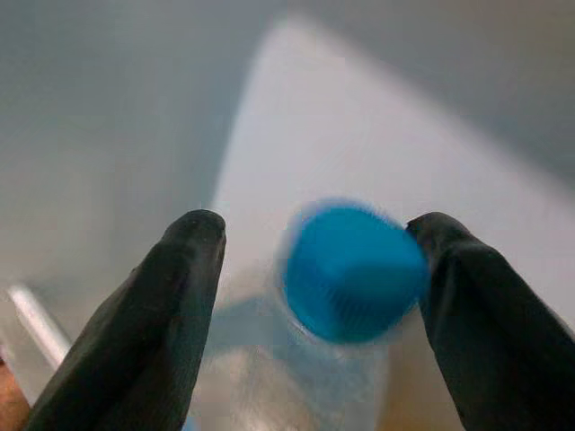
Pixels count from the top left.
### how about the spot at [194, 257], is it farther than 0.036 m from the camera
Yes.

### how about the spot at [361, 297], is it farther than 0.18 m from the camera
No.

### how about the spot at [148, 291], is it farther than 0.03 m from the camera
Yes.

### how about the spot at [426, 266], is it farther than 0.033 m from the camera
Yes.

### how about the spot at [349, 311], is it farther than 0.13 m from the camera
No.

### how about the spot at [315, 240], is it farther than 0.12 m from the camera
No.

